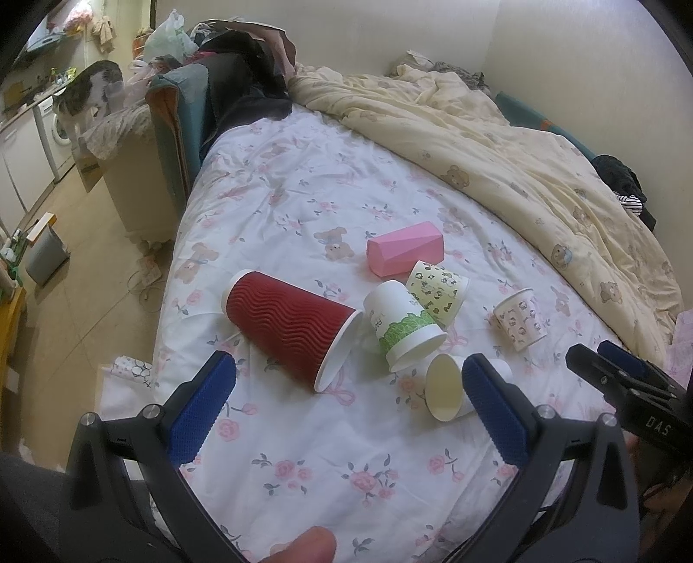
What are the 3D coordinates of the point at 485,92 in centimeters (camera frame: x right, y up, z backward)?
(84.7, 114.3, -118.7)

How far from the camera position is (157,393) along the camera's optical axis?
0.642 ft

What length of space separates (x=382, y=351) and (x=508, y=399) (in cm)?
22.3

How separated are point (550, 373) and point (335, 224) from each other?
1.352 ft

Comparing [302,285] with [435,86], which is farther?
[435,86]

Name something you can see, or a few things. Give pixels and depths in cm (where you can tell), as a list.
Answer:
- pink box (405,253): 33.6 cm
- pink cat-print cup (520,318): 30.0 cm
- leopard-print cup (440,290): 29.8 cm
- red ribbed cup (290,325): 21.7 cm
- grey bin (46,256)
- green band (403,325)

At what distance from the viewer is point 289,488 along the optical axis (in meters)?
0.175

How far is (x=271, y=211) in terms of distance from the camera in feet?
1.289

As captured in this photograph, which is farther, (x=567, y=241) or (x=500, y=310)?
(x=567, y=241)

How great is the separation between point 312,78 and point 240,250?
2.666ft

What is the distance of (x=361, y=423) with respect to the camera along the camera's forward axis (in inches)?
9.34

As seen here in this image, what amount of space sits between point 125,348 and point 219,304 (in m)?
0.753

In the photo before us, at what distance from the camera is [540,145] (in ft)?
2.234

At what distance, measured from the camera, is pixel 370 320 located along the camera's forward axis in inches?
11.39

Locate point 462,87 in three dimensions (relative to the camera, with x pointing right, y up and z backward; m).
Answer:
(0.550, 0.920, -0.953)

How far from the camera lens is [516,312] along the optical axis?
30.6cm

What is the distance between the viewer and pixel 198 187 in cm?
42.1

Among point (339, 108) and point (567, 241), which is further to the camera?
point (339, 108)
